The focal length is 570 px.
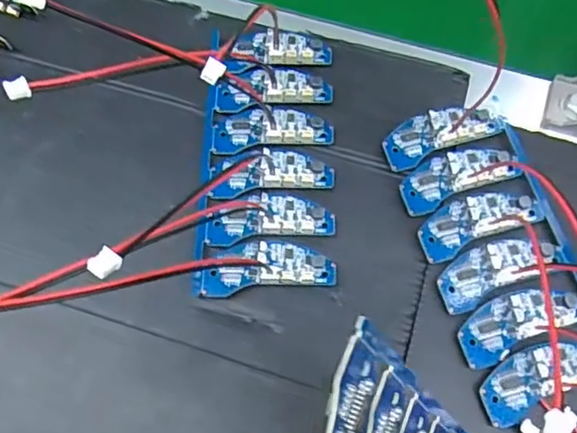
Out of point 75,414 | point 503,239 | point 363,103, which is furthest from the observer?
point 363,103

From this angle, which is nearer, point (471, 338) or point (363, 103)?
point (471, 338)

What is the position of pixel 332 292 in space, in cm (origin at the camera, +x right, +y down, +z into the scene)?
(2.2, 3.8, 28.2)

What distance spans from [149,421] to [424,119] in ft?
0.678

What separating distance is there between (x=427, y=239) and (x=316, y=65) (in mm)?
120

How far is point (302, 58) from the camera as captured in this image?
12.87 inches

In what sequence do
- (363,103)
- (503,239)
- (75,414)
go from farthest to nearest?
(363,103)
(503,239)
(75,414)

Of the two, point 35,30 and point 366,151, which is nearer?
point 366,151

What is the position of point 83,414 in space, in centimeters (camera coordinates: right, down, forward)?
(-9.4, 9.0, 25.8)

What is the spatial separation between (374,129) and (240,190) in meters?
0.082

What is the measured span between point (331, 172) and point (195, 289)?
0.093m

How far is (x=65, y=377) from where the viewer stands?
262 mm

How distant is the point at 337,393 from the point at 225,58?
0.234 m

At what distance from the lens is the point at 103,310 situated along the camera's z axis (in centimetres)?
27.1

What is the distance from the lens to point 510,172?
30.2 centimetres

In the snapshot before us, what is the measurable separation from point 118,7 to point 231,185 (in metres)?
0.141

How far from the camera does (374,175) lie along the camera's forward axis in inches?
11.82

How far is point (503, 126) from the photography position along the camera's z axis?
0.309 m

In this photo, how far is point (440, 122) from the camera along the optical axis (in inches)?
12.00

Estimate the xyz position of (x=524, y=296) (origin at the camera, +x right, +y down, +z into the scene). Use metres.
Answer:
(0.112, 0.038, 0.273)

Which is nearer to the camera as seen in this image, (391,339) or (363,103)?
(391,339)

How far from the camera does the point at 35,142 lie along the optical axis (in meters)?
0.306

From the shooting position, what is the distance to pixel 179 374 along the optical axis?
26.6 centimetres
